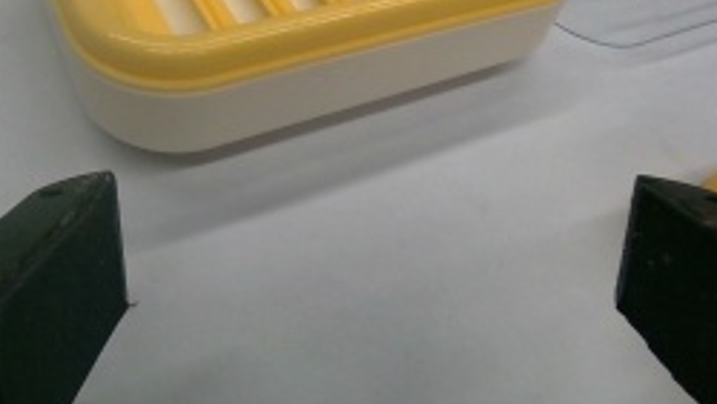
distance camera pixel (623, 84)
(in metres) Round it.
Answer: 0.19 metres
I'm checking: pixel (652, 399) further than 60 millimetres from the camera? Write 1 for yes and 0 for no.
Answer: 1
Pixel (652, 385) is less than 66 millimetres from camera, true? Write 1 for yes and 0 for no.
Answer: 0
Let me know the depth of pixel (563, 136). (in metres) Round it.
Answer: 0.17 metres
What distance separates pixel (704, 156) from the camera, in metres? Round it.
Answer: 0.18 metres
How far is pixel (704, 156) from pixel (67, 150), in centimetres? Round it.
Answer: 17 centimetres
